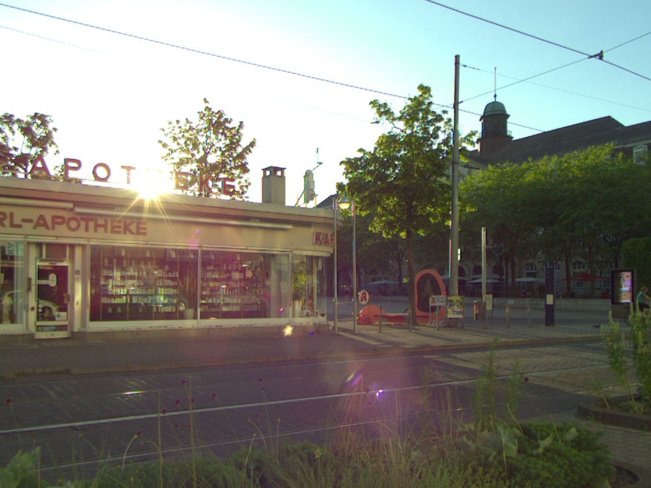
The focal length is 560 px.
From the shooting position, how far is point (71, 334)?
14268 millimetres

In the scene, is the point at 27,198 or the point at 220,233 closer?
the point at 27,198

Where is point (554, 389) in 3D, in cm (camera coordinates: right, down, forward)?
(338, 210, 877)

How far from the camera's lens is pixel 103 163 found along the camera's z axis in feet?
48.4

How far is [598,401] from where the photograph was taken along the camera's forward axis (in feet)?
22.6

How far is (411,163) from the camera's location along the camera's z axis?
24.7 meters

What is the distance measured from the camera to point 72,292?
14376mm

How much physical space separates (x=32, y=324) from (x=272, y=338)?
6574mm

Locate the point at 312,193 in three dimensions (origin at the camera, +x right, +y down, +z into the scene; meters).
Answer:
(-0.51, -1.68, 19.84)

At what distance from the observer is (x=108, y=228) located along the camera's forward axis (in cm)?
1480

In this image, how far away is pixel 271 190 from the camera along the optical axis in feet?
62.6

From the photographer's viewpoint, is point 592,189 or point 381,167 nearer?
point 381,167

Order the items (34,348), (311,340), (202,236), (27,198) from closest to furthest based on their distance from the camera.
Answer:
1. (34,348)
2. (27,198)
3. (311,340)
4. (202,236)

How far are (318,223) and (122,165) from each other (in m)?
7.08

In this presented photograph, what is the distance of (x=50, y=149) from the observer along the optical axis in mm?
28573

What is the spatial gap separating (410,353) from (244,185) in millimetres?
16620

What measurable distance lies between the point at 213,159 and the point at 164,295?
761 cm

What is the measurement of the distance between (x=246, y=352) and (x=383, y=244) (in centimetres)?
5181

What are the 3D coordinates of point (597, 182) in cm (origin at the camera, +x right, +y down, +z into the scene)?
(2079, -444, 4677)

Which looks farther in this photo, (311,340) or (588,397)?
(311,340)

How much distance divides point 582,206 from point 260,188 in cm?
3283

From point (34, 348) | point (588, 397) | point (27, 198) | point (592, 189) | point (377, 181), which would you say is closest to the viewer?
point (588, 397)

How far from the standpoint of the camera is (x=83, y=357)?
10766mm
